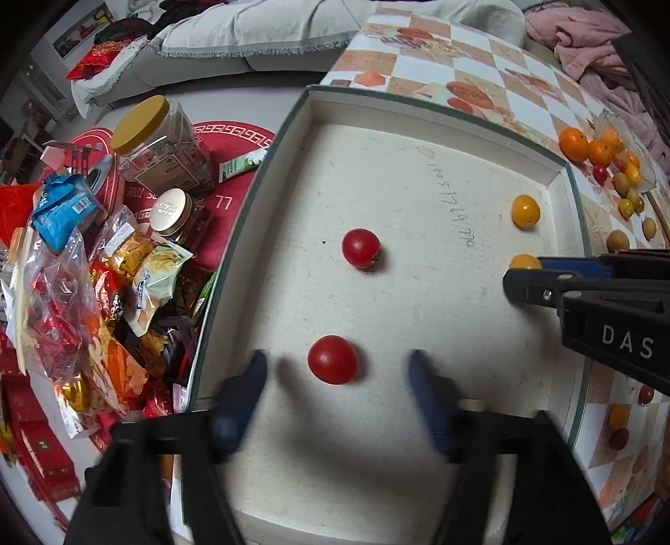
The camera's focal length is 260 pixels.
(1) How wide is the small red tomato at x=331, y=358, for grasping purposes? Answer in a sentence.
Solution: The physical width of the small red tomato at x=331, y=358 comes out to 2.4 cm.
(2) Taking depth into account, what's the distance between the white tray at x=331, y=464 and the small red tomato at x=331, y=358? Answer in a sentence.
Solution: The actual distance between the white tray at x=331, y=464 and the small red tomato at x=331, y=358 is close to 6.6 cm.
